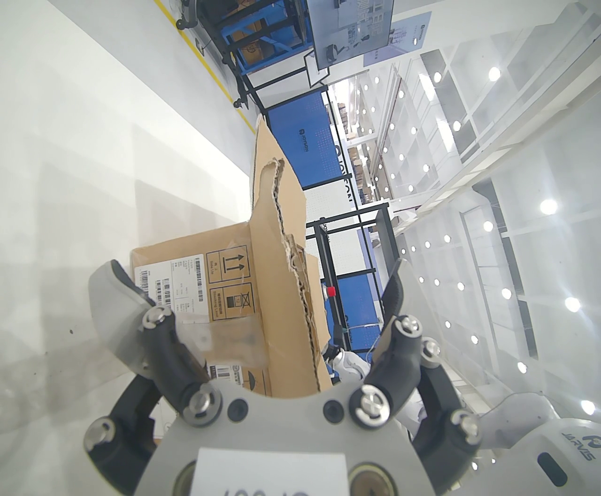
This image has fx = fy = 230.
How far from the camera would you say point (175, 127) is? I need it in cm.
39.8 centimeters
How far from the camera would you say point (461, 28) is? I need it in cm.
276.5 centimeters
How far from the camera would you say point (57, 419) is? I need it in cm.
16.3 centimeters
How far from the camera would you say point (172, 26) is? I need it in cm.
160.8 centimeters
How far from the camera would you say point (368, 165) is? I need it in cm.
560.8 centimeters
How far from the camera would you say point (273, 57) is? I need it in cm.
281.7 centimeters
